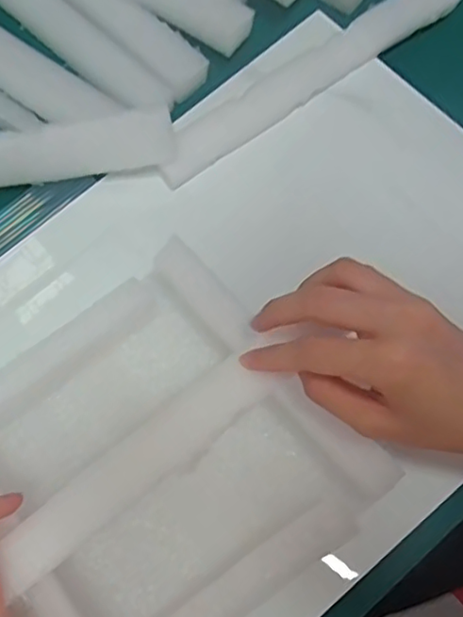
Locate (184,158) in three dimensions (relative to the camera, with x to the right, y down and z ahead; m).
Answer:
(-0.033, -0.095, 0.400)

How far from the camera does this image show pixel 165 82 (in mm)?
434

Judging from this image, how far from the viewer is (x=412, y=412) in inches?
9.99

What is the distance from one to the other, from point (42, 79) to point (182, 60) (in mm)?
98

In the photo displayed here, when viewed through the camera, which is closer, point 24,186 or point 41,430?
point 41,430

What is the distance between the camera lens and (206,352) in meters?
0.334

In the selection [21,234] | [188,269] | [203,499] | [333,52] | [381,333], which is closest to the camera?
[381,333]

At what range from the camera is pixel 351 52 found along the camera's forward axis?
1.438 ft

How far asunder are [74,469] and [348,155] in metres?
0.268

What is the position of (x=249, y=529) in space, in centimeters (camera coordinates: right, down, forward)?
(1.0, 12.1, 30.0)

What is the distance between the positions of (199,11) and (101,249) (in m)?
0.184

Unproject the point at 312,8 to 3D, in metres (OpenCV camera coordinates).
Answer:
(0.055, -0.212, 0.473)

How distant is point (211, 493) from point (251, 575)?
4.9cm

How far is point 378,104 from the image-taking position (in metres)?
0.430

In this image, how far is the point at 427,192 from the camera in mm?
402

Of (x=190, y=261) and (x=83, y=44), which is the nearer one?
(x=190, y=261)

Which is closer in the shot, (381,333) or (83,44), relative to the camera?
(381,333)

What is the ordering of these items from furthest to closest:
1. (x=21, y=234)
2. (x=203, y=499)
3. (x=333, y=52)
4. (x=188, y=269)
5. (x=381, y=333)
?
1. (x=333, y=52)
2. (x=21, y=234)
3. (x=188, y=269)
4. (x=203, y=499)
5. (x=381, y=333)

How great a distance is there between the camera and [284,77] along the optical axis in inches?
16.88

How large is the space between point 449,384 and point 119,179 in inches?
9.90

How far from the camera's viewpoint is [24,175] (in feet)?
1.295

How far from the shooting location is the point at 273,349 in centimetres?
27.7
